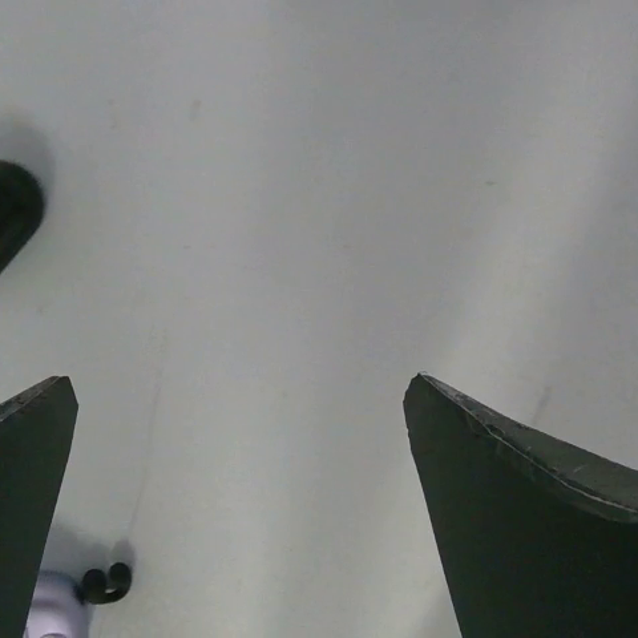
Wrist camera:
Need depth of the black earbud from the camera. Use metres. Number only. 0.309
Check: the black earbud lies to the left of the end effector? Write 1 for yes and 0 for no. 1
